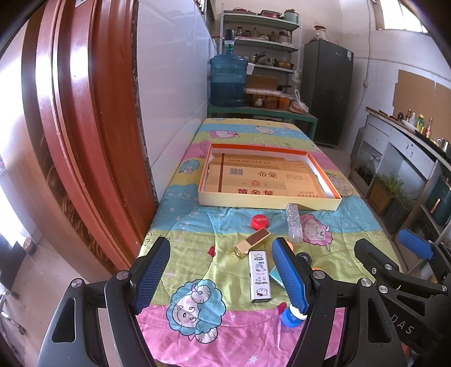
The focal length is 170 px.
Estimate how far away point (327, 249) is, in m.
0.253
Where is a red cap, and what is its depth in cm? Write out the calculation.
Pixel: (259, 222)
Edge pixels: (251, 224), (268, 219)
Apparent size = sqrt((268 - 251)**2 + (224 - 219)**2) = 18 px
True size ~ 3.1 cm
Depth = focal length * true size / apparent size = 170 * 3.1 / 18 = 29.3 cm
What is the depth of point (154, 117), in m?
0.285
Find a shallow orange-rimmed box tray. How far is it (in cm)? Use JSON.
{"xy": [240, 176], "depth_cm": 40.6}
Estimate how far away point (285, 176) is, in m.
0.413
